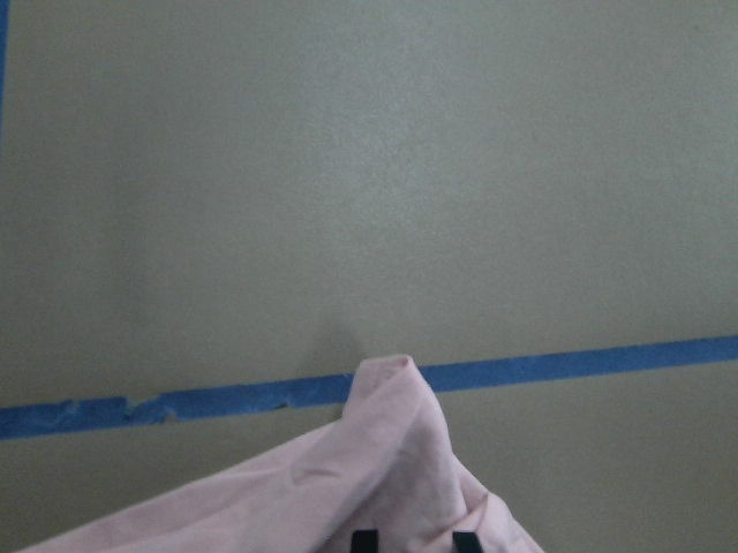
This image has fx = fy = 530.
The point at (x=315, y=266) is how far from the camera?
201 mm
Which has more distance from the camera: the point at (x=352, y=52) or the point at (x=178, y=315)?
the point at (x=352, y=52)
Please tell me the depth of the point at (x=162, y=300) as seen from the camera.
188 mm
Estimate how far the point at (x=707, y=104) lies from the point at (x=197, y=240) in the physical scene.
248 mm
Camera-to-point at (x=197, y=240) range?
197 mm
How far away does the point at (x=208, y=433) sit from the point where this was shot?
177 mm
